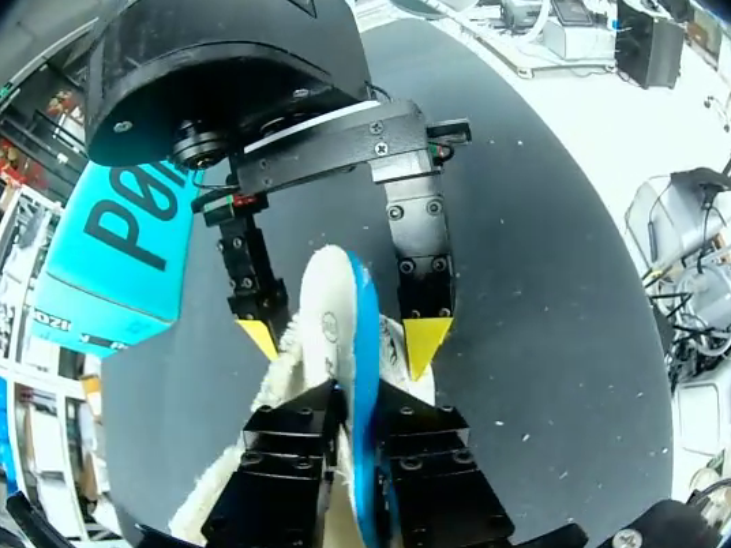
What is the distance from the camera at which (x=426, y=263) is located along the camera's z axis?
100mm

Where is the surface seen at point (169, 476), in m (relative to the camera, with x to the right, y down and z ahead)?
(-0.199, 0.205, 0.186)

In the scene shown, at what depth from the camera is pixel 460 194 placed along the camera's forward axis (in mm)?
178

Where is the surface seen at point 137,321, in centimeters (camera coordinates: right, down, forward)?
(-22.9, 4.5, 21.9)

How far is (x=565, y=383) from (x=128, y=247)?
35.5 cm

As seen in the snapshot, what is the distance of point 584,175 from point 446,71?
7.03 inches

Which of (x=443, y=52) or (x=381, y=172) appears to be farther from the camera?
(x=443, y=52)

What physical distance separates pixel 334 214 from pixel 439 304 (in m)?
0.13

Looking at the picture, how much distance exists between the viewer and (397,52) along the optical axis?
28.4 centimetres

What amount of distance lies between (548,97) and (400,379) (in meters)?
1.58

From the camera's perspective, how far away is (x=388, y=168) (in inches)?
3.51

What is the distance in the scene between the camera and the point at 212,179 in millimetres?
322

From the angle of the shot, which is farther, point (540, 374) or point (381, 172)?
point (540, 374)

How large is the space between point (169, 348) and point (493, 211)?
0.32 m

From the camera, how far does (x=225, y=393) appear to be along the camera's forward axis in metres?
0.19

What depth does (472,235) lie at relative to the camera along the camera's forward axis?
0.17 meters

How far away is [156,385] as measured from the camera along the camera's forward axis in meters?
0.23

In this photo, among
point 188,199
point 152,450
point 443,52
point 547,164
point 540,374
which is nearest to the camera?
point 540,374

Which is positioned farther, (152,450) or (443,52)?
(443,52)

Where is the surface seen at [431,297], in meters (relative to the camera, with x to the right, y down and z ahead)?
(0.024, 0.009, 0.103)

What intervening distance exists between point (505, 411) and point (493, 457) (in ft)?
0.08

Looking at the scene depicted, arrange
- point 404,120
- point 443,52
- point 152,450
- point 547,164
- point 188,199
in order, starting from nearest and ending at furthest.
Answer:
point 404,120, point 547,164, point 152,450, point 443,52, point 188,199

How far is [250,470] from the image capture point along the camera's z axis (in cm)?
5.8
